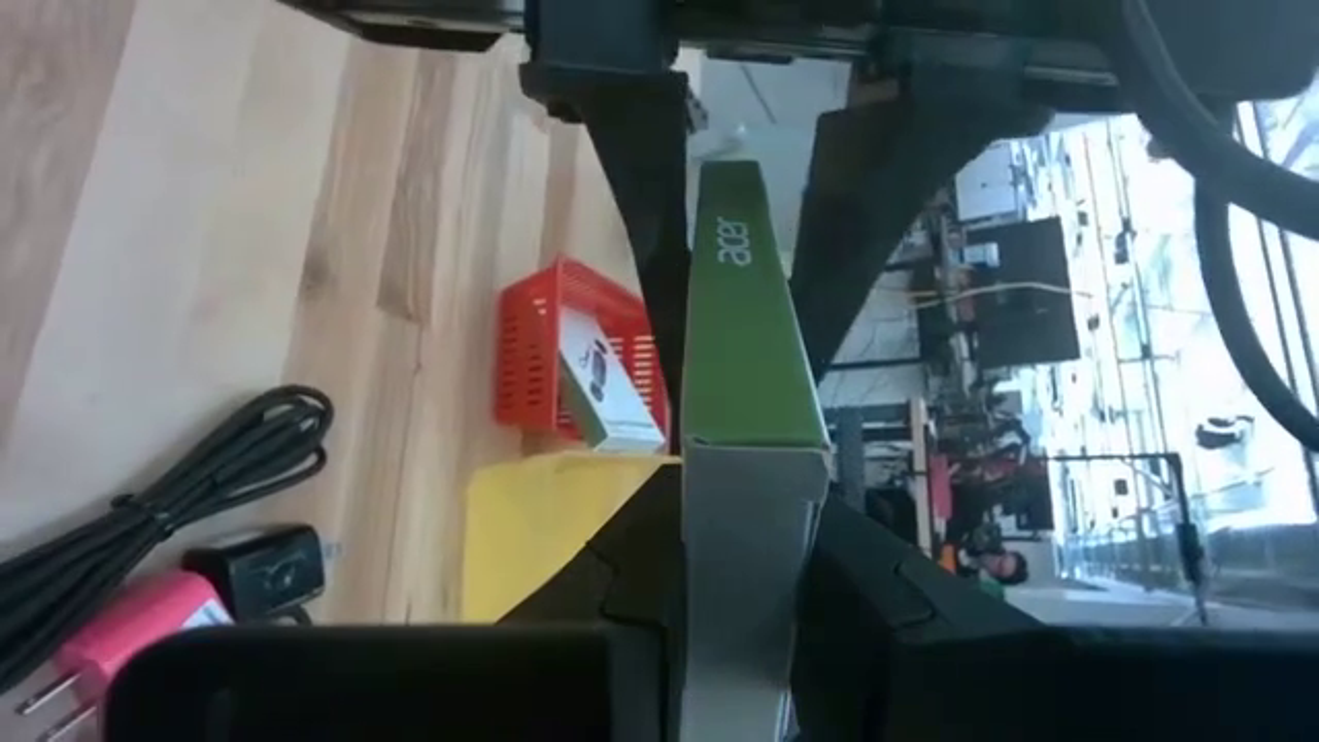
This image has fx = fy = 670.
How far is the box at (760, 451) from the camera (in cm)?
7.0
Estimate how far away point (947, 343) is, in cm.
317.4
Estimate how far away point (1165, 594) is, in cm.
297.8
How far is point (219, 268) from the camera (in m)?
0.281
